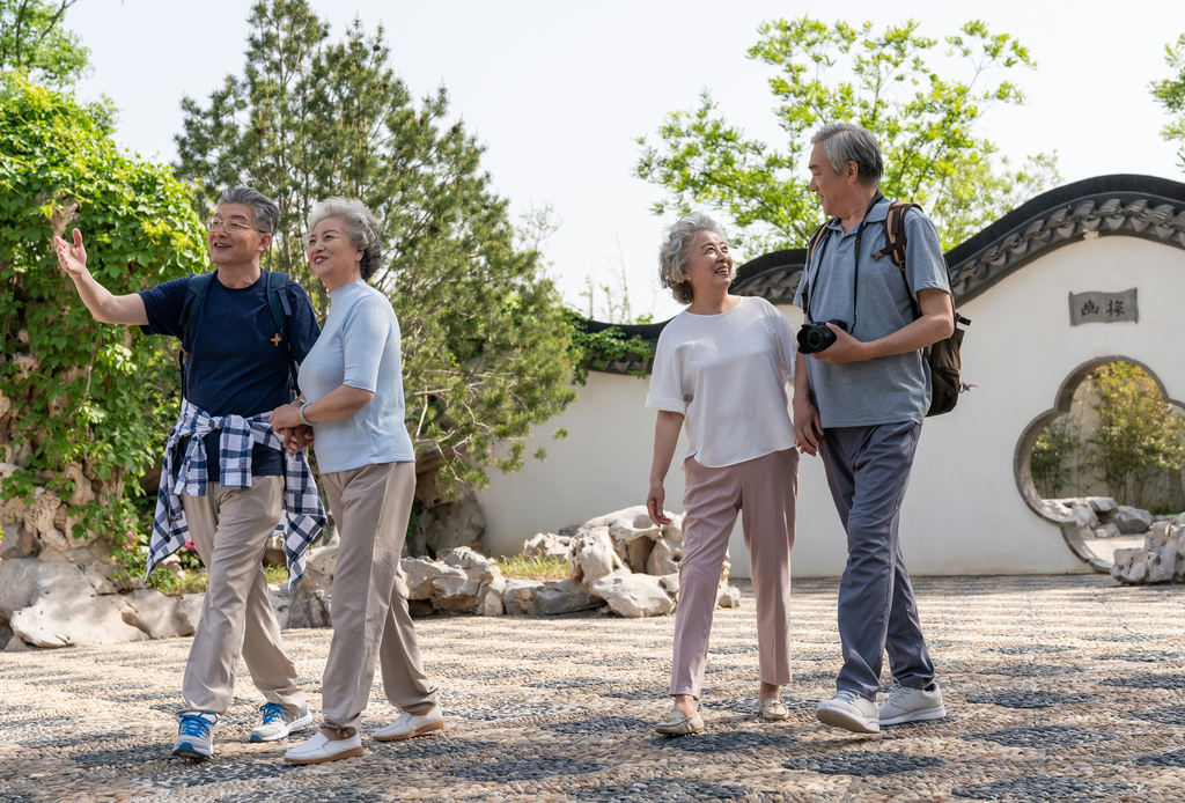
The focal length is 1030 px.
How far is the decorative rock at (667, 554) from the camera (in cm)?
707.8
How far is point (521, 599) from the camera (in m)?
6.898
